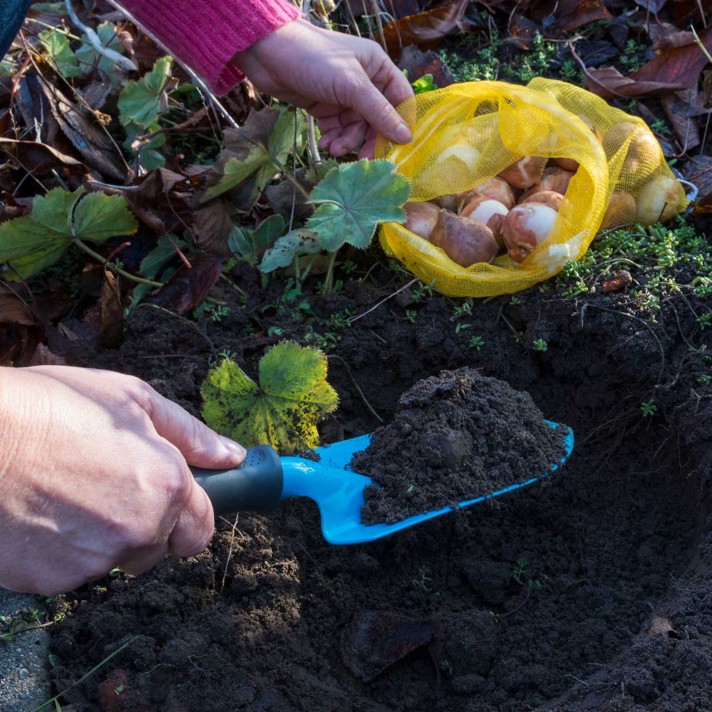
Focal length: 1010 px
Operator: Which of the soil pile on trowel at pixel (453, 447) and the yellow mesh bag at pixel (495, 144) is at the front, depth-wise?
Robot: It's the soil pile on trowel.
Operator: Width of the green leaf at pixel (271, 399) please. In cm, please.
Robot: I'd say 8.9 cm.
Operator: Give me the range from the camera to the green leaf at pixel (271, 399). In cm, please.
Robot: It's roughly 68.2 cm from the lens.
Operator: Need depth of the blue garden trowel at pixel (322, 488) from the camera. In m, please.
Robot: About 0.642 m from the camera.
